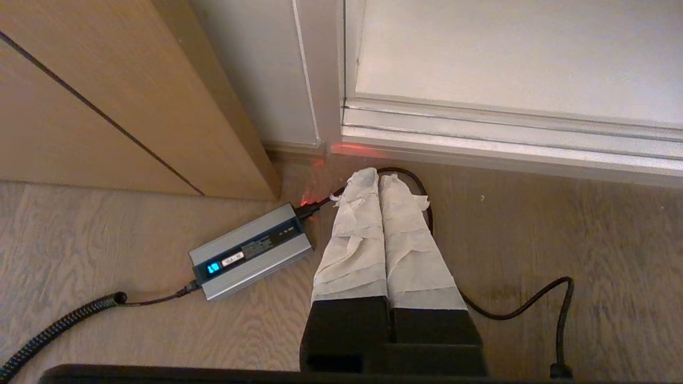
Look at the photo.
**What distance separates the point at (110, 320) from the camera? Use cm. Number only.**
71.3

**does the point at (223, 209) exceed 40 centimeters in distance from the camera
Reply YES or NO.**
YES

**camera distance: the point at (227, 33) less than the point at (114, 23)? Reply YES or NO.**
NO

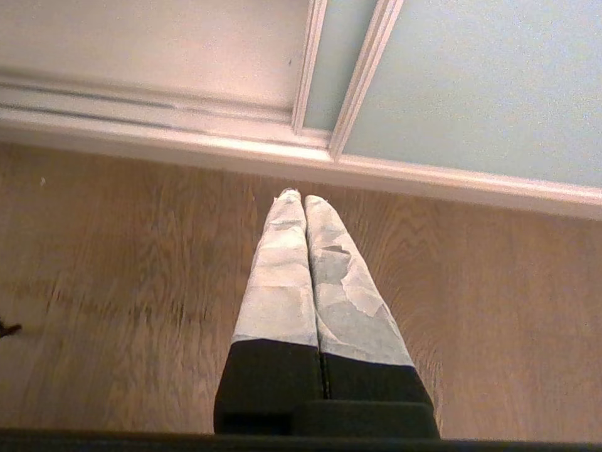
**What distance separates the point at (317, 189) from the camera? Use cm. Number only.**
78.2

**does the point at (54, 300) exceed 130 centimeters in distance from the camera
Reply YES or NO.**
NO

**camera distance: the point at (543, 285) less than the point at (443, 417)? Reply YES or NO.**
NO

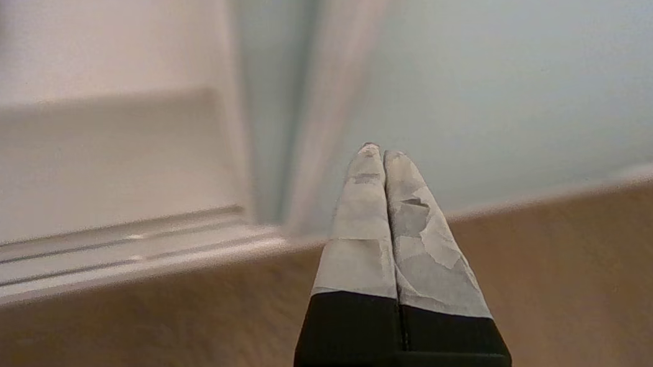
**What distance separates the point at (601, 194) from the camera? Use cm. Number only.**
116.5

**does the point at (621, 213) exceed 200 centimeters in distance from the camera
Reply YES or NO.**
NO

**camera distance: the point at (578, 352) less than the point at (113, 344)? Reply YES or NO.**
NO

